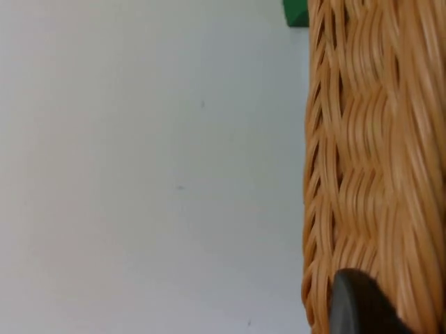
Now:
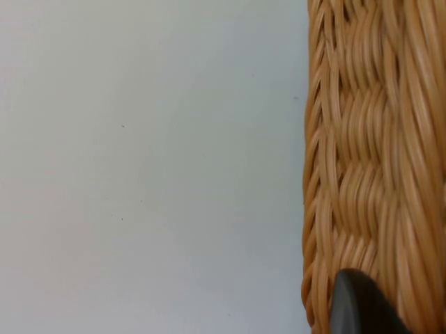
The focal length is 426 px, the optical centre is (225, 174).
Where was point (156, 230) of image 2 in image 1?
out of view
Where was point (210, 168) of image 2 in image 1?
[95, 296]
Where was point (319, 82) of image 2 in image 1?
moved
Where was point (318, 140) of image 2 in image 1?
moved
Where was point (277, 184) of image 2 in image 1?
[185, 288]
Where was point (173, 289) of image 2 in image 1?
out of view
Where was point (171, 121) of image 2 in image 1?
[39, 257]
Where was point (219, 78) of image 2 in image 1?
[96, 191]
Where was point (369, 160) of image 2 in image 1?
moved
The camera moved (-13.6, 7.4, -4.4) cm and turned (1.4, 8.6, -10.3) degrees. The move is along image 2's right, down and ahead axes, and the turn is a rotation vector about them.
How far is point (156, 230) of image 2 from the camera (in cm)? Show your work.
Same point in image 1: out of view, so can't triangulate
Depth by eye ~ 29.2 cm
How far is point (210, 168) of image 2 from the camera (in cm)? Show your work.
Same point in image 1: (95, 296)
Lens distortion: small
Corrected for the turn = (95, 296) rotated by (-1.4, -8.6, 10.3) degrees = (-2, 282)
Disparity in x = -2 - 210 = -212 px
Pixels from centre = -2 - 225 = -227 px
Depth = (focal length * move right - pixels from centre * move ahead) / disparity = (426 * (-13.6) - (-227) * (-4.4)) / (-212) = (-5793.6 - 998.8) / (-212) = -6792.4 / (-212) = 32.0 cm
